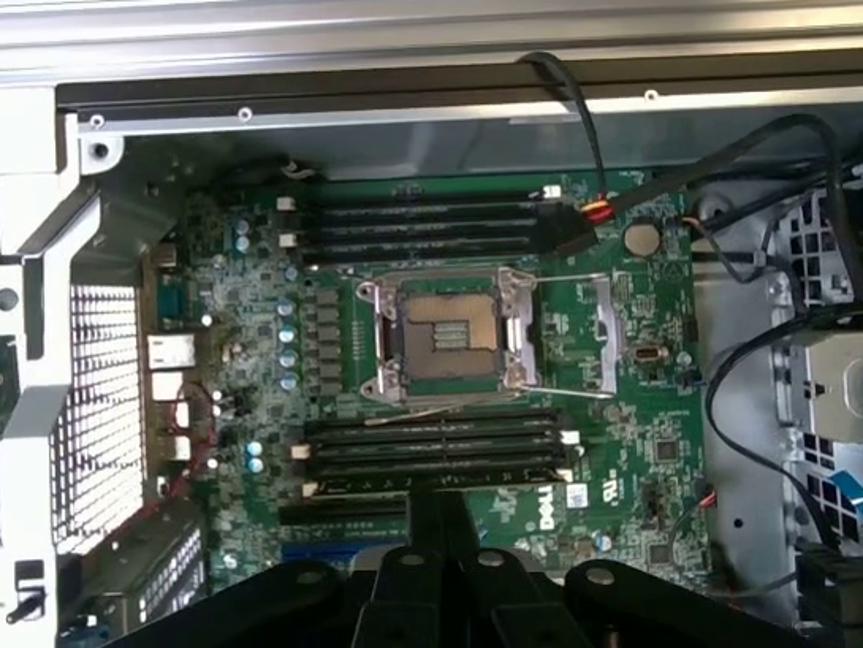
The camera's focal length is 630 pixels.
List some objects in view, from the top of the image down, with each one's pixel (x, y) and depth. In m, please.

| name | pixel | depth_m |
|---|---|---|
| black power cable | [548, 65] | 0.208 |
| black power cable | [778, 263] | 0.365 |
| metal CPU socket | [444, 336] | 0.355 |
| green circuit board | [293, 341] | 0.354 |
| black power cable | [692, 506] | 0.339 |

